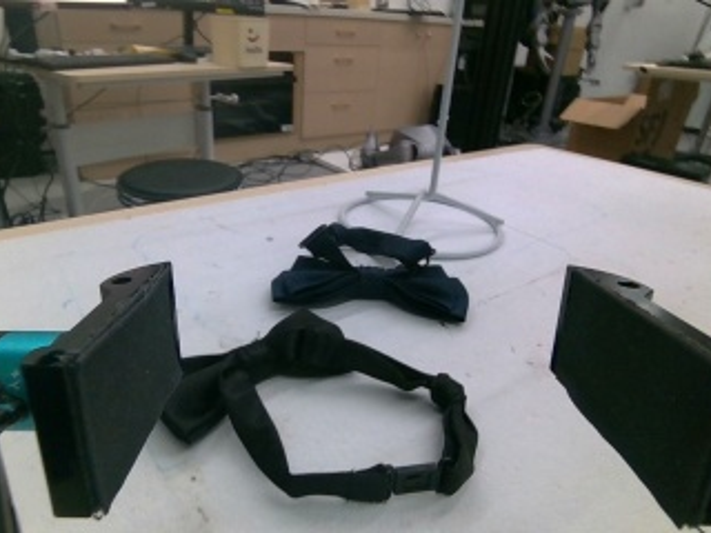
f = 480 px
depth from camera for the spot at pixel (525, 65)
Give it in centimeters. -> 353.3
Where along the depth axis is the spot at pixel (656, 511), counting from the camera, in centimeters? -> 18.5
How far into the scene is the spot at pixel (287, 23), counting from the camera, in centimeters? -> 260.4
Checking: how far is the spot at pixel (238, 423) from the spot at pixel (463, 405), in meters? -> 0.096
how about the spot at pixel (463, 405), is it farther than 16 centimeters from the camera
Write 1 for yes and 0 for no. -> 1
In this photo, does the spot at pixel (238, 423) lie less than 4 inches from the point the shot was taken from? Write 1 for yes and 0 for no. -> 0
